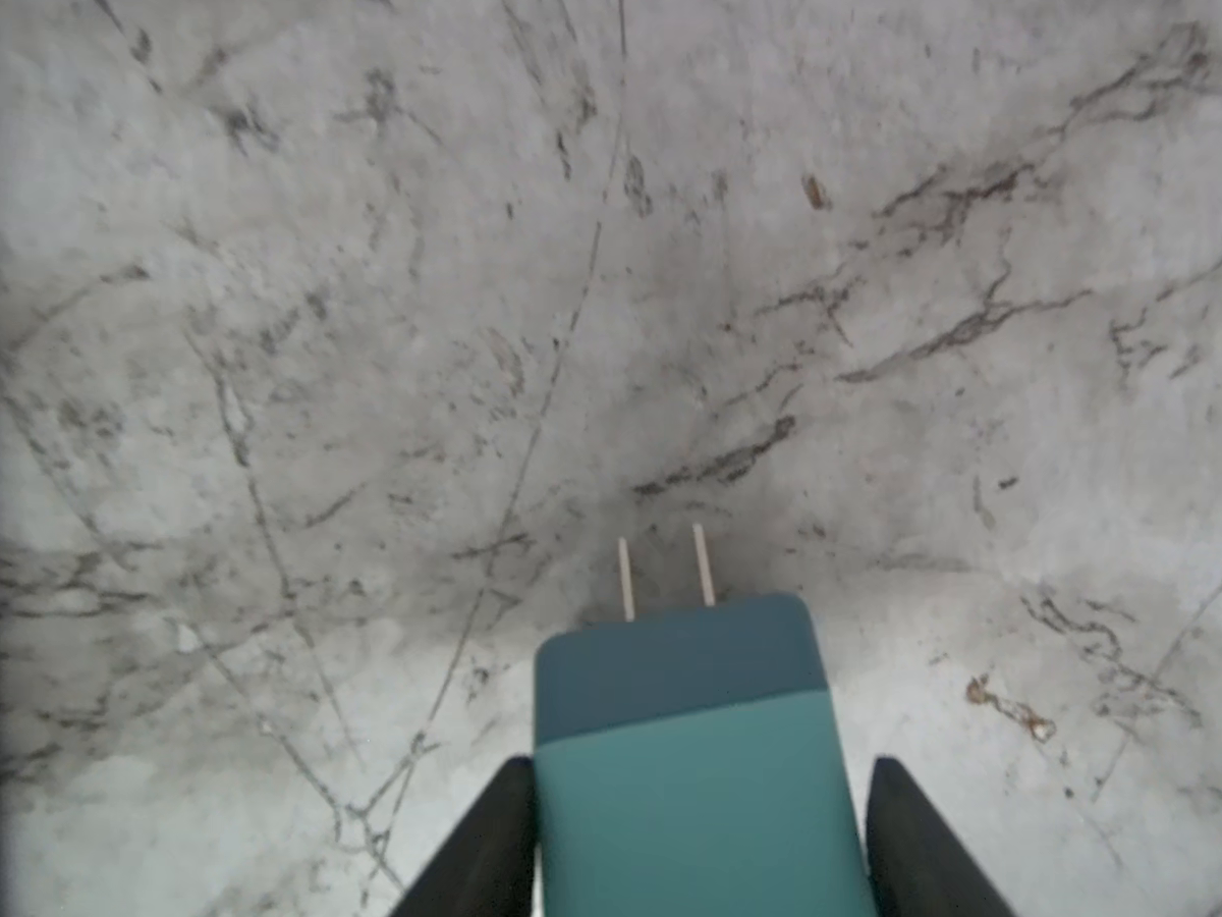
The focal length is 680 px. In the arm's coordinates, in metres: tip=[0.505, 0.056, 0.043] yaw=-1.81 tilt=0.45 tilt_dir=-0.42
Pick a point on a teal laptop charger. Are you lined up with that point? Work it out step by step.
Teal laptop charger: pixel (695, 829)
Spot straight below the gripper: (710, 807)
Error right in the image ≈ -0.003 m
Error up in the image ≈ 0.007 m (measured in the arm's xy plane; from this camera angle, the point appears below the landing spot)
Image right, in the arm's axes = (cos(yaw), sin(yaw)) = (cos(-1.81), sin(-1.81)) = (-0.237, -0.972)
Image up, in the arm's axes = (-sin(yaw), cos(yaw)) = (0.972, -0.237)
Move = error right × image right + error up × image up = -0.003 × (-0.237, -0.972) + 0.007 × (0.972, -0.237) = (0.008, 0.001) m
Goal = tip + move = (0.505, 0.056) + (0.008, 0.001) = (0.513, 0.057) m
Length of the move = √(0.008² + 0.001²) = 0.008 m
Lined up (within 0.02 m)? 0.008 < 0.02, so yes
